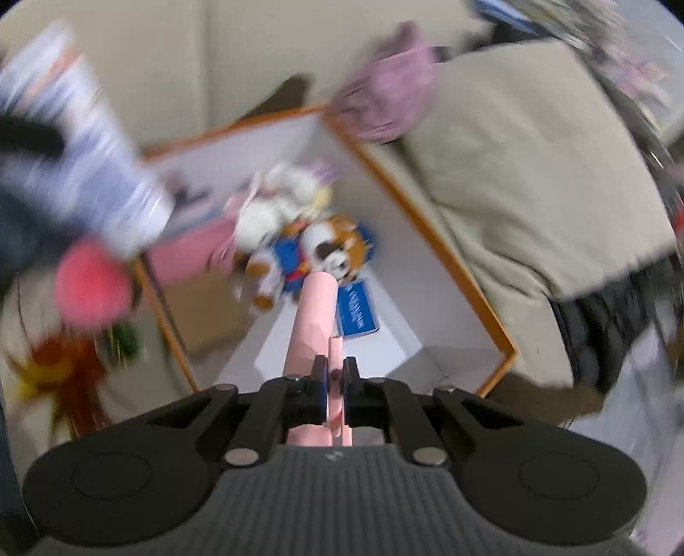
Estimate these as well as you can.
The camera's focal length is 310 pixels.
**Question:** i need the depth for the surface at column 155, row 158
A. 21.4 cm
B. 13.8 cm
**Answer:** A. 21.4 cm

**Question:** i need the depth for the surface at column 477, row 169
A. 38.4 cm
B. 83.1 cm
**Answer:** A. 38.4 cm

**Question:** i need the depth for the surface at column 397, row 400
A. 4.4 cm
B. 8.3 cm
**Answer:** B. 8.3 cm

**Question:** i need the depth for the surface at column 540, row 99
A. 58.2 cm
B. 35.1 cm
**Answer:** B. 35.1 cm

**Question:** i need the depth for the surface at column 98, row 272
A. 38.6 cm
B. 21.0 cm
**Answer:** B. 21.0 cm

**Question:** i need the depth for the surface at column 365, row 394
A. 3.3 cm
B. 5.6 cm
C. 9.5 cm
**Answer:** C. 9.5 cm

